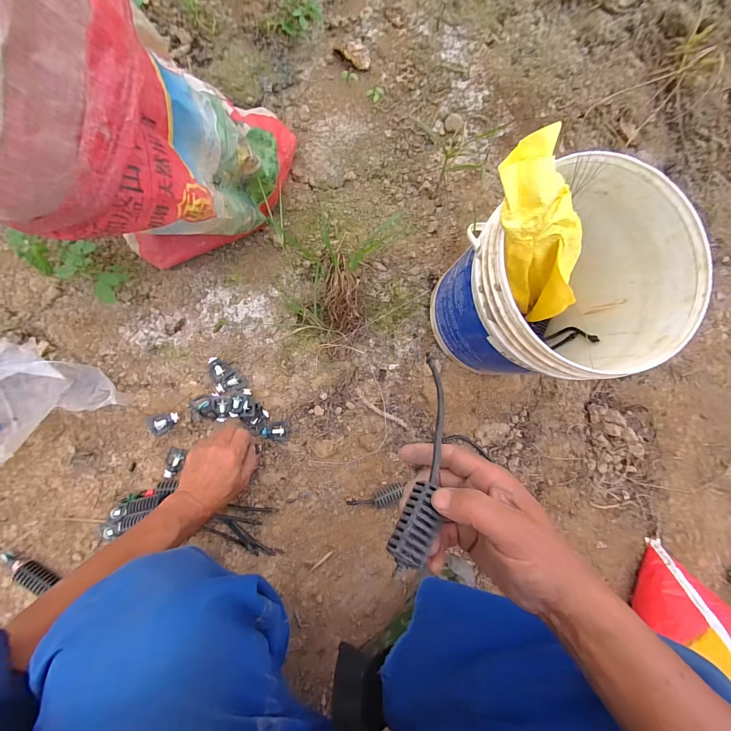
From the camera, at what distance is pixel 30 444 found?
539 millimetres

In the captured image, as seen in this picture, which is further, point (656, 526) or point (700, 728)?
point (656, 526)

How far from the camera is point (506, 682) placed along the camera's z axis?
334 mm

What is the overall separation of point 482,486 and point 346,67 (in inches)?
30.15

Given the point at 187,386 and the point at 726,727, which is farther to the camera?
the point at 187,386

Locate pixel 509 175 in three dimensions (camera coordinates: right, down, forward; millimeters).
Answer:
(130, -171, 306)

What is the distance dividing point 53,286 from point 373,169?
59.7 cm

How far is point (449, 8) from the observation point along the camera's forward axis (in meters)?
0.672

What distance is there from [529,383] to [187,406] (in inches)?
24.76

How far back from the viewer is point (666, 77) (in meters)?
0.654

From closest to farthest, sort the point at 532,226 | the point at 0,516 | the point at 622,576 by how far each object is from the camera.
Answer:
the point at 532,226, the point at 0,516, the point at 622,576

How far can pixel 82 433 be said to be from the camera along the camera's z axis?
22.03 inches

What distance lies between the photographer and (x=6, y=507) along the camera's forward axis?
1.727ft

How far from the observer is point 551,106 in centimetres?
65.9

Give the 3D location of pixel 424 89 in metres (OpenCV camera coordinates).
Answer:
(0.115, -0.536, 0.660)

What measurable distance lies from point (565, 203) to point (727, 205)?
67.8 cm

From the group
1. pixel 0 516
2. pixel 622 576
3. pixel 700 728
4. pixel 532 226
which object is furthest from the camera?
pixel 622 576

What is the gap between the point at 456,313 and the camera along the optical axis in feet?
1.634

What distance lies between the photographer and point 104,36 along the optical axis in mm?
280

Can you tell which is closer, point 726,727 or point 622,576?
point 726,727

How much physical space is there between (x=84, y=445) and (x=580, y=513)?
89.2 cm

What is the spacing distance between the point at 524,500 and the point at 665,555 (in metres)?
0.628

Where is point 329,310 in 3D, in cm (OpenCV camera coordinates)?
(-6.4, -9.8, 60.3)
